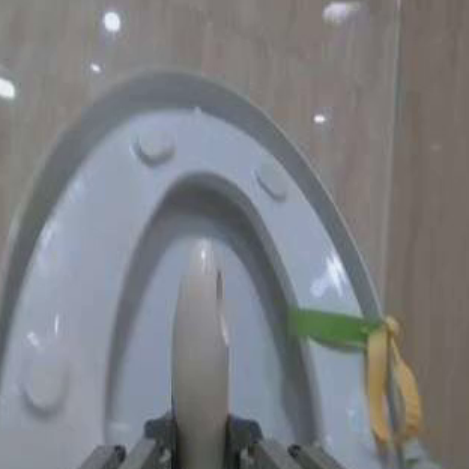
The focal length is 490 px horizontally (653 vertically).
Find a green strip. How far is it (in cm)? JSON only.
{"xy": [332, 328], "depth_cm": 46.2}
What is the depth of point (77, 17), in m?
0.762
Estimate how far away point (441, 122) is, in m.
0.864
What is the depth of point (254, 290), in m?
0.517
